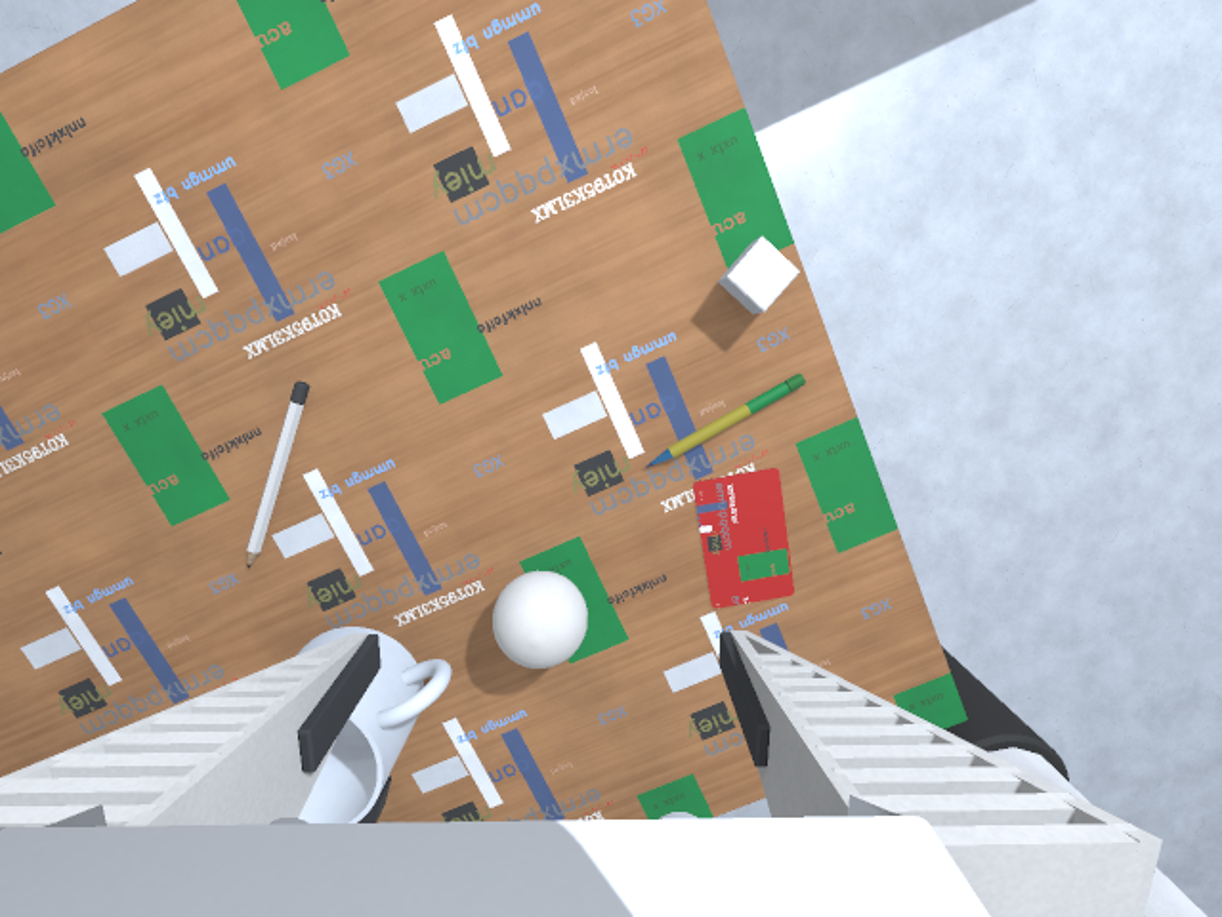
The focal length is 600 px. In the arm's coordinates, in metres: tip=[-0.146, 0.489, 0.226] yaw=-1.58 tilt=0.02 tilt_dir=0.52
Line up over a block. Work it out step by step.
Block: pixel (758, 276)
Going straight down, the gripper lands at: (587, 442)
Offset right in the image: about 0.093 m
Offset up in the image: about 0.095 m
Image right, in the arm's axes = (cos(yaw), sin(yaw)) = (cos(-1.58), sin(-1.58)) = (-0.009, -1.000)
Image up, in the arm's axes = (-sin(yaw), cos(yaw)) = (1.000, -0.009)
Move = offset right * image right + offset up * image up = 0.093 * (-0.009, -1.000) + 0.095 * (1.000, -0.009) = (0.094, -0.094) m
Goal = tip + move = (-0.146, 0.489) + (0.094, -0.094) = (-0.052, 0.395) m
Length of the move = sqrt(0.094^2 + (-0.094)^2) = 0.133 m
Already lined up (within 0.02 m)? 0.133 >= 0.02, so no
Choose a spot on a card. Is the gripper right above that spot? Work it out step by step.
Card: pixel (743, 537)
Going straight down, the gripper lands at: (587, 442)
Offset right in the image: about 0.099 m
Offset up in the image: about -0.061 m
Image right, in the arm's axes = (cos(yaw), sin(yaw)) = (cos(-1.58), sin(-1.58)) = (-0.009, -1.000)
Image up, in the arm's axes = (-sin(yaw), cos(yaw)) = (1.000, -0.009)
Move = offset right * image right + offset up * image up = 0.099 * (-0.009, -1.000) + (-0.061) * (1.000, -0.009) = (-0.062, -0.098) m
Goal = tip + move = (-0.146, 0.489) + (-0.062, -0.098) = (-0.208, 0.391) m
Length of the move = sqrt((-0.062)^2 + (-0.098)^2) = 0.116 m
Lined up (within 0.02 m)? 0.116 >= 0.02, so no
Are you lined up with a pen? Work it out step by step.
Pen: pixel (730, 419)
Going straight down, the gripper lands at: (587, 442)
Offset right in the image: about 0.085 m
Offset up in the image: about 0.015 m
Image right, in the arm's axes = (cos(yaw), sin(yaw)) = (cos(-1.58), sin(-1.58)) = (-0.009, -1.000)
Image up, in the arm's axes = (-sin(yaw), cos(yaw)) = (1.000, -0.009)
Move = offset right * image right + offset up * image up = 0.085 * (-0.009, -1.000) + 0.015 * (1.000, -0.009) = (0.014, -0.085) m
Goal = tip + move = (-0.146, 0.489) + (0.014, -0.085) = (-0.132, 0.404) m
Length of the move = sqrt(0.014^2 + (-0.085)^2) = 0.086 m
Lined up (within 0.02 m)? 0.086 >= 0.02, so no
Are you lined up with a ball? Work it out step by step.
Ball: pixel (539, 619)
Going straight down, the gripper lands at: (587, 442)
Offset right in the image: about -0.026 m
Offset up in the image: about -0.090 m
Image right, in the arm's axes = (cos(yaw), sin(yaw)) = (cos(-1.58), sin(-1.58)) = (-0.009, -1.000)
Image up, in the arm's axes = (-sin(yaw), cos(yaw)) = (1.000, -0.009)
Move = offset right * image right + offset up * image up = -0.026 * (-0.009, -1.000) + (-0.090) * (1.000, -0.009) = (-0.090, 0.027) m
Goal = tip + move = (-0.146, 0.489) + (-0.090, 0.027) = (-0.236, 0.516) m
Length of the move = sqrt((-0.090)^2 + 0.027^2) = 0.094 m
Lined up (within 0.02 m)? 0.094 >= 0.02, so no
